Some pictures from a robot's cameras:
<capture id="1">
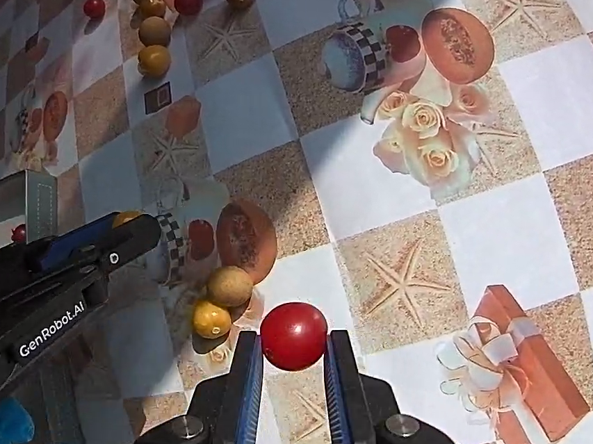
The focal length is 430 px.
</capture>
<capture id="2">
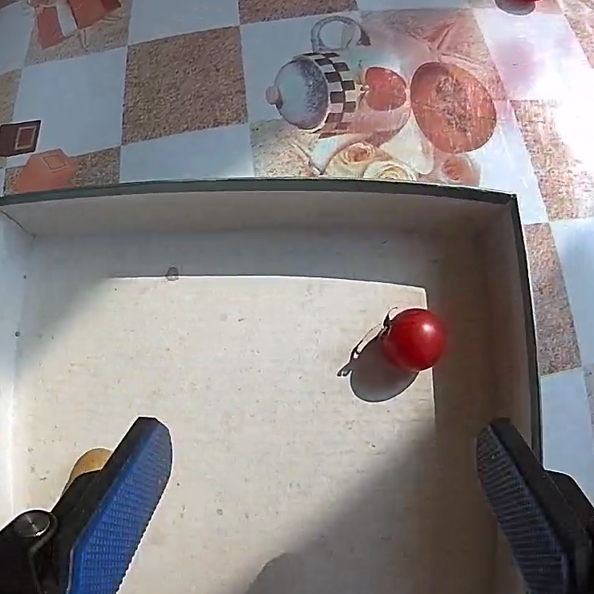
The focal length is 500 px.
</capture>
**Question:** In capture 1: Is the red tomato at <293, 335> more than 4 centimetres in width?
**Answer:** no

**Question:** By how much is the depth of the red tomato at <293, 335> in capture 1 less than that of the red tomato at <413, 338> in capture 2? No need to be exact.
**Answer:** 6 centimetres

